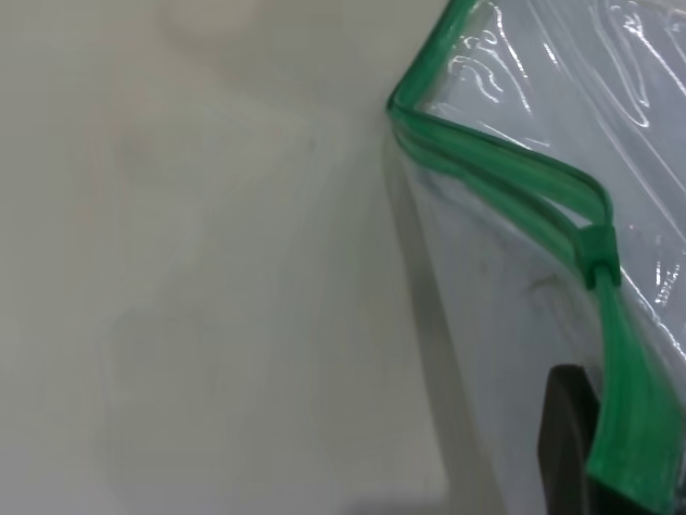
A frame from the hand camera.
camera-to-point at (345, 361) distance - 26 cm
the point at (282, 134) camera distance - 30 cm
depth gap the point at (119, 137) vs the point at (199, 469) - 6 cm
